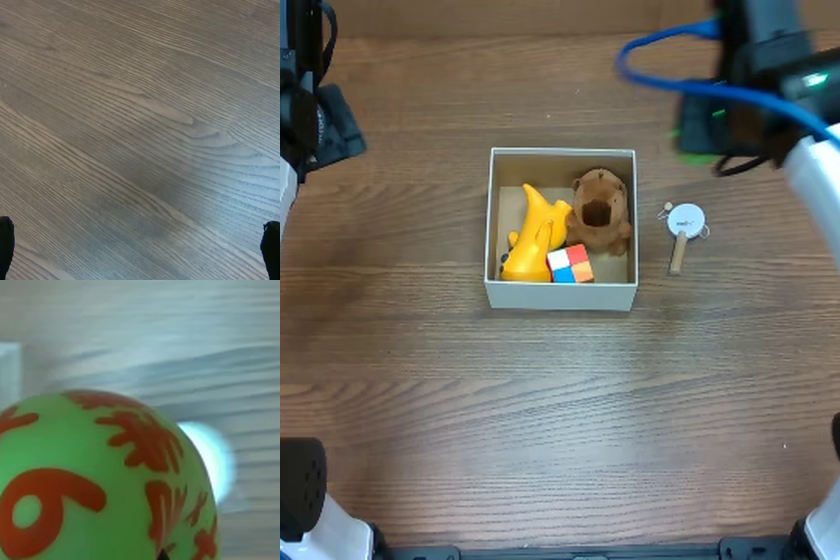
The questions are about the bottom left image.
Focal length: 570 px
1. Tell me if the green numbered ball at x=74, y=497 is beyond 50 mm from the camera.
yep
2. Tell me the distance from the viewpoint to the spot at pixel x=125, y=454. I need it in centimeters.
8.5 cm
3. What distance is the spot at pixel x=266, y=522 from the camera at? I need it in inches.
13.3 in
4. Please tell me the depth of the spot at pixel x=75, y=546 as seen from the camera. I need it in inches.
2.9 in
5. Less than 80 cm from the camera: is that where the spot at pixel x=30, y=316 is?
yep
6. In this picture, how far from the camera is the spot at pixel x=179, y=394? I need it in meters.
0.336 m
